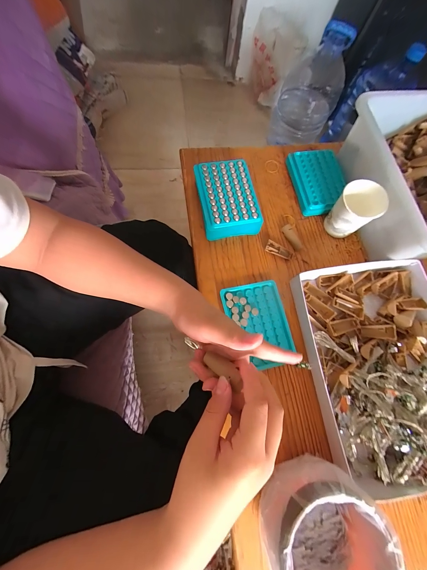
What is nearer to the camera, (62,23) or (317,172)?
(317,172)

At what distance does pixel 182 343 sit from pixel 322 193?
0.677 m

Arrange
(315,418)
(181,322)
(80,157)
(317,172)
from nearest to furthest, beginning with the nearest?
1. (181,322)
2. (315,418)
3. (317,172)
4. (80,157)

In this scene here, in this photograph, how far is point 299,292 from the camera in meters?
0.353

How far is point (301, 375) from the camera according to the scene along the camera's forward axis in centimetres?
33.3

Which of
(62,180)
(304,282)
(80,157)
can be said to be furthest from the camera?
(80,157)

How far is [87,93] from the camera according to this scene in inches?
36.71

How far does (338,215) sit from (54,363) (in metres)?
0.512

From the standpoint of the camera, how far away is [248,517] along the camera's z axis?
0.278m

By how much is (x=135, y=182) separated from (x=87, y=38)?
4.217 feet

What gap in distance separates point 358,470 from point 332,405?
89 millimetres

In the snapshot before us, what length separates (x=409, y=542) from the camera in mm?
287

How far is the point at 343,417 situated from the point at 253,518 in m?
0.179

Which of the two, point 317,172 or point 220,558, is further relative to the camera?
point 220,558

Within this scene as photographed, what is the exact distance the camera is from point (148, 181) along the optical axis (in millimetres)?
993

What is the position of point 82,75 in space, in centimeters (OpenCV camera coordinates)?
(-55.6, -89.1, 92.4)

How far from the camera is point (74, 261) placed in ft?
0.872

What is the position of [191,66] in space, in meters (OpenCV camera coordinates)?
(-0.136, -1.319, 1.314)

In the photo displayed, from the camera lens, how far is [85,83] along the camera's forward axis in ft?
3.069

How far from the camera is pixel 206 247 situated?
14.76 inches

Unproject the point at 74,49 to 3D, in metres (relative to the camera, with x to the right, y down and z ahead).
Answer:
(-0.574, -0.974, 0.898)

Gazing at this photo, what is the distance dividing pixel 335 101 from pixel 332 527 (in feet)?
4.355

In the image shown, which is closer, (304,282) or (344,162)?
(304,282)
